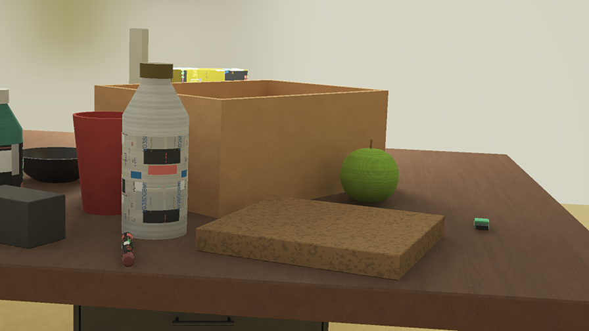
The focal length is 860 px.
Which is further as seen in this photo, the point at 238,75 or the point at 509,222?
the point at 238,75

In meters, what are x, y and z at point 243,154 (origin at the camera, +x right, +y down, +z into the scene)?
(-0.052, -0.011, 0.885)

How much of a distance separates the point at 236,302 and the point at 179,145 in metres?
0.174

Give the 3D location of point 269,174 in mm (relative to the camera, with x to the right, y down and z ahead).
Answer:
(-27, 9, 921)

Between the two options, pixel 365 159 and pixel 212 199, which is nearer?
pixel 212 199

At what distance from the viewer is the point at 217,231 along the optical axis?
0.730 m

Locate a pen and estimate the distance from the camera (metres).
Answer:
(127, 249), 0.699 metres

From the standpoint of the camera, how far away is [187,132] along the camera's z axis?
783 millimetres

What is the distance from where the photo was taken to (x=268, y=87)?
1195 mm

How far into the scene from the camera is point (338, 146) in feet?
3.321

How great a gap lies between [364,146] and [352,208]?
8.84 inches

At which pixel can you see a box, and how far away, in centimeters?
(325, 236), 72.6 centimeters

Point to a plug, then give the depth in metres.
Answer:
(481, 224), 0.860 metres

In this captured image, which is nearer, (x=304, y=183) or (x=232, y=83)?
(x=304, y=183)

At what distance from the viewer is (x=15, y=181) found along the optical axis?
2.683 ft

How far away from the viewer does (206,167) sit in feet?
2.865

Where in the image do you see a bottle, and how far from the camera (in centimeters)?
[154,157], 76.2 centimeters

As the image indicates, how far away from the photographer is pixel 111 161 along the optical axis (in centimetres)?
84.8

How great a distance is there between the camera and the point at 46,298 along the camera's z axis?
2.230 feet

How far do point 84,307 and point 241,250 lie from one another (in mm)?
1288

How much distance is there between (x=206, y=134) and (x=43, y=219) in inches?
7.78
